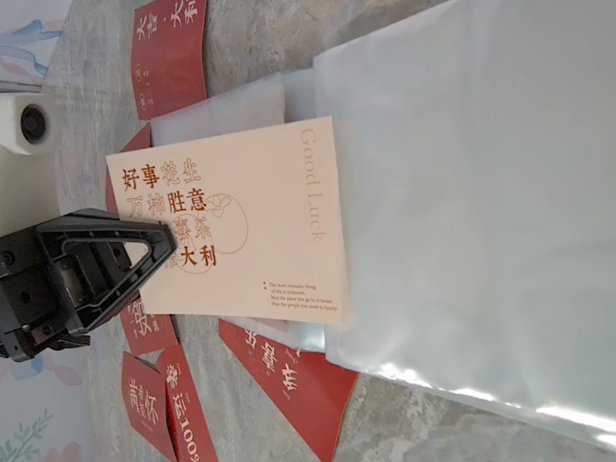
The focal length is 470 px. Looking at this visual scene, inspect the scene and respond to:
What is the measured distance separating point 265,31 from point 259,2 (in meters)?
0.02

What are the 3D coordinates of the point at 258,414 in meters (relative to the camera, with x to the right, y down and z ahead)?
(-0.038, 0.129, 0.343)

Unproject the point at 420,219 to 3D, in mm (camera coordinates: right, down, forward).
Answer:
(47, -4, 198)

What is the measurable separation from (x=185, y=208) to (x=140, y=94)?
237 millimetres

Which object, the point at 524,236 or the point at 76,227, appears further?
the point at 76,227

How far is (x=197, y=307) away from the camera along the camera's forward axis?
0.916 feet

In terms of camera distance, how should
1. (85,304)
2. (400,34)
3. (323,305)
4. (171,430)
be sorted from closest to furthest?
(400,34)
(323,305)
(85,304)
(171,430)

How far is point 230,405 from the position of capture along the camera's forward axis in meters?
0.38

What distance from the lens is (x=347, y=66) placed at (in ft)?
0.73

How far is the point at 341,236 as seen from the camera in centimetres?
23.2

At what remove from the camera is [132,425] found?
1.874ft

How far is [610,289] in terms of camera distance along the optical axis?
149mm

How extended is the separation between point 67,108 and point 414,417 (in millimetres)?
640

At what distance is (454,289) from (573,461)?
75 millimetres

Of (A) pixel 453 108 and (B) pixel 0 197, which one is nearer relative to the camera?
(A) pixel 453 108

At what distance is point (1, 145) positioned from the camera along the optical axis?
0.906 feet

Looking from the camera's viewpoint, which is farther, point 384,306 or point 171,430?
point 171,430

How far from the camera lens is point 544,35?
160 millimetres

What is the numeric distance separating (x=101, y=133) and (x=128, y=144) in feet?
0.30

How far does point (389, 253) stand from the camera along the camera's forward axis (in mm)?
210

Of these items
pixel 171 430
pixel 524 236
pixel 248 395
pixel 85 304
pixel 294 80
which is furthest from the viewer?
pixel 171 430

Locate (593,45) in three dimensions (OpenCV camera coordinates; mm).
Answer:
(88, -52, 150)

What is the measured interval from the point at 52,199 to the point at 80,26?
37.6 cm
